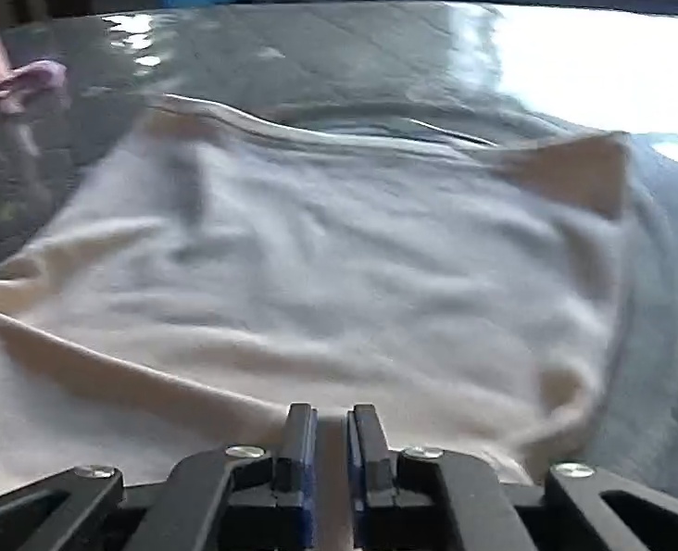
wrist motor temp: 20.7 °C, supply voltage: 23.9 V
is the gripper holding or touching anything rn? Nothing is visibly held between the jaw tips, but I can't tell for sure whether they are touching the fabric below.
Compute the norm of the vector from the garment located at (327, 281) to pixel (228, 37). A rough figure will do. 0.34 m
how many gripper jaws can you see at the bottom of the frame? There are two gripper jaws in view.
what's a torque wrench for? It tightens a fastener to a specific torque so it's neither too loose nor too tight.
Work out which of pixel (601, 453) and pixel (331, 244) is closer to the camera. Pixel (601, 453)
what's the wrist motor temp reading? The wrist motor temperature is 20.7 °C.
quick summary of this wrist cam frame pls A pale piece of fabric lies spread out on a shiny dark surface, with a black two-jaw gripper at the bottom and a blurry pinkish object at the upper left edge.
